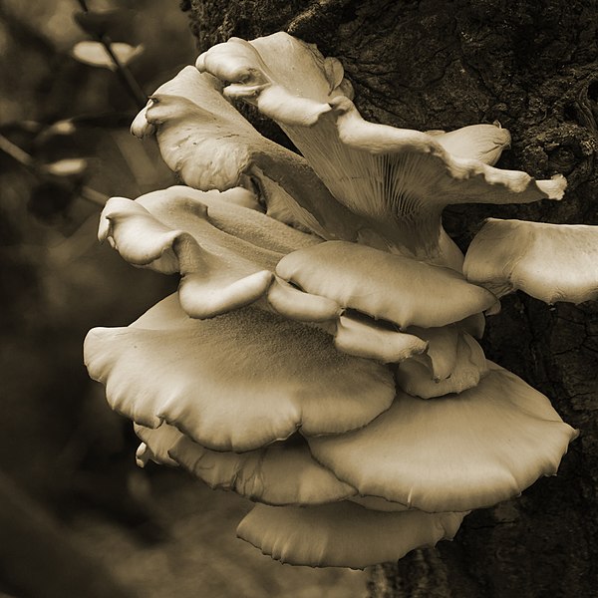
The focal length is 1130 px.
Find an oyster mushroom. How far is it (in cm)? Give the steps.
Pixel: (328, 312)
Endpoints: (208, 53), (436, 539)
Apparent span = sqrt((436 - 208)**2 + (539 - 53)**2) = 537 px
True span ~ 25.1 cm
Distance from the camera = focal length * true span / apparent span = 1130 * 25.1 / 537 = 52.8 cm
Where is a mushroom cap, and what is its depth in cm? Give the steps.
Pixel: (234, 376)
Endpoints: (85, 358), (393, 394)
Apparent span = sqrt((393 - 85)**2 + (394 - 358)**2) = 310 px
True span ~ 14.4 cm
Distance from the camera = focal length * true span / apparent span = 1130 * 14.4 / 310 = 52.5 cm
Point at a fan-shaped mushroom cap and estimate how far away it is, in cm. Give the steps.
Pixel: (365, 147)
Endpoints: (209, 51), (559, 197)
Apparent span = sqrt((559 - 209)**2 + (197 - 51)**2) = 379 px
True span ~ 17.1 cm
Distance from the camera = focal length * true span / apparent span = 1130 * 17.1 / 379 = 51.0 cm
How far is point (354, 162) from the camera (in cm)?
50.9
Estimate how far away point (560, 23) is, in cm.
59.3
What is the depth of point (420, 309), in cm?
50.6
